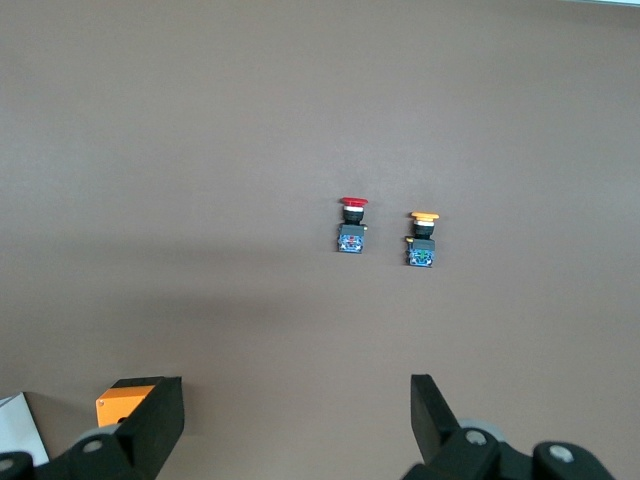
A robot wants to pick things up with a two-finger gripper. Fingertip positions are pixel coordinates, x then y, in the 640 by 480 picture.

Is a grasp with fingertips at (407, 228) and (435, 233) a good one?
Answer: Yes

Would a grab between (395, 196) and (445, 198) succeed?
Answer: No

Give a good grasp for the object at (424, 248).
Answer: [[399, 237], [437, 241]]

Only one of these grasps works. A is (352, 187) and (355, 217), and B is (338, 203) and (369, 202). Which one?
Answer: B

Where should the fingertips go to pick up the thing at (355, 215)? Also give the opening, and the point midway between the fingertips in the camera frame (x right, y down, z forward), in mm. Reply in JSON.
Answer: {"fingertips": [[332, 224], [371, 226]], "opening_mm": 56, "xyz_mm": [43, -23, 560]}

